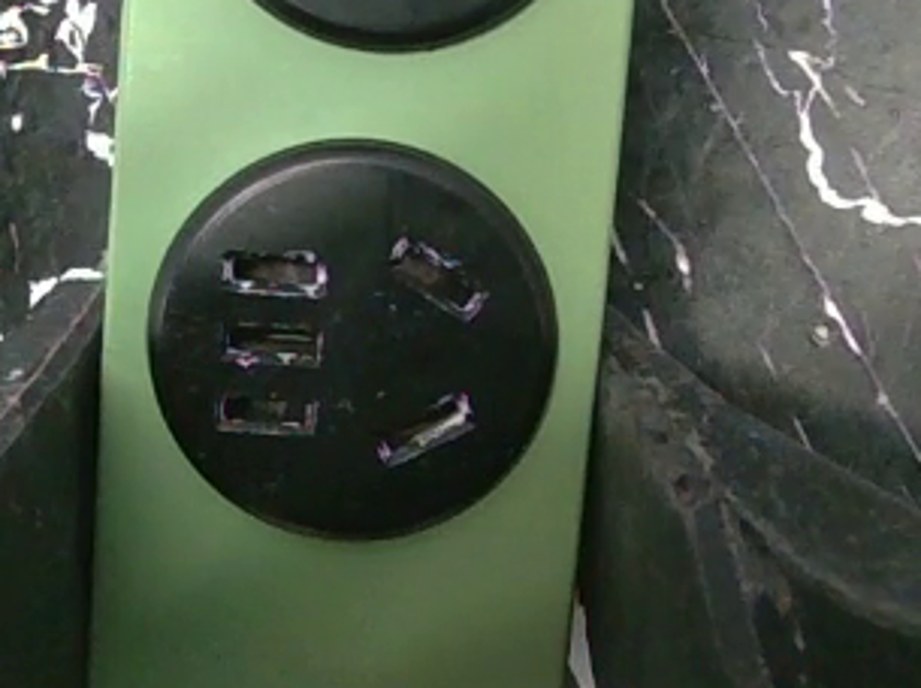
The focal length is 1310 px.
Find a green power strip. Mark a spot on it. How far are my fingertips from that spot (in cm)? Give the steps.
Where the fingertips would meet: at (341, 316), depth ≈ 14.9 cm
Green power strip: at (360, 28), depth ≈ 11.1 cm
Ahead = object depth - fingertip depth = 11.1 - 14.9 = -3.8 cm
Right of the fingertips ≈ 0.2 cm
Down from the fingertips ≈ -2.9 cm
Distance = sqrt(ahead^2 + right^2 + down^2) = sqrt((-3.8)^2 + 0.2^2 + (-2.9)^2) = 4.8 cm
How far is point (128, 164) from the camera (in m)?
0.116
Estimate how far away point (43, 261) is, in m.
0.193
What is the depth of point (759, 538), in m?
0.079
